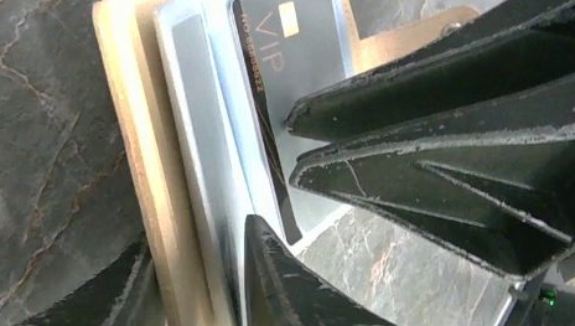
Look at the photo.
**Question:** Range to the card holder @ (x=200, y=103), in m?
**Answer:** The card holder @ (x=200, y=103) sits about 0.122 m away.

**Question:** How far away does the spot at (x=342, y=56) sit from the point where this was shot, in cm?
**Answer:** It's about 21.4 cm away.

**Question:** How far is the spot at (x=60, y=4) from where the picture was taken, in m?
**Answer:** I'd say 0.130 m.

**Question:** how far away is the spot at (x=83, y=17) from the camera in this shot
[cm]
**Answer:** I'd estimate 13.6 cm.

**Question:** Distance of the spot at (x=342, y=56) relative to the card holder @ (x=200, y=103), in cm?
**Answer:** approx 10.5 cm

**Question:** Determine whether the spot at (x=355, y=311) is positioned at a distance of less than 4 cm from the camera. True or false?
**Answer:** false

